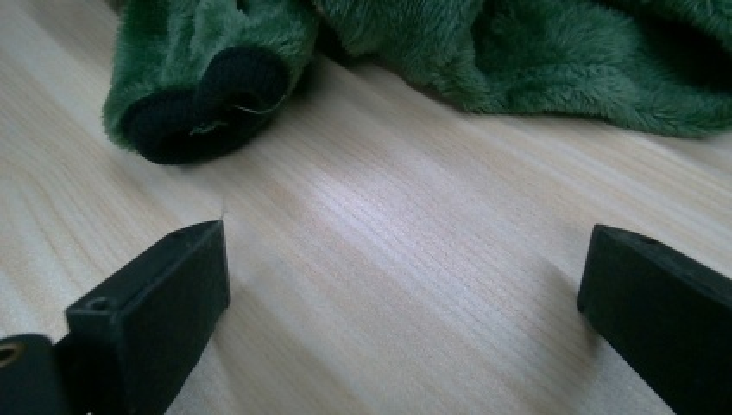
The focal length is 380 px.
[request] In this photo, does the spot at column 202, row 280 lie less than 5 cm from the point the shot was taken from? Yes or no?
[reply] no
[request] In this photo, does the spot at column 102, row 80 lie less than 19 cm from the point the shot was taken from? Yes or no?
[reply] yes
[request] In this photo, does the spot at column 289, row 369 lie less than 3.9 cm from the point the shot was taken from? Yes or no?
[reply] no
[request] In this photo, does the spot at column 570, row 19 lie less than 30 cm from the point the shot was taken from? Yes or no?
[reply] yes
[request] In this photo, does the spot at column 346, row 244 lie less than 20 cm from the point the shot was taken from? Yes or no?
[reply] yes
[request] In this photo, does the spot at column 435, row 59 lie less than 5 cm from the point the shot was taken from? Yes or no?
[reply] no
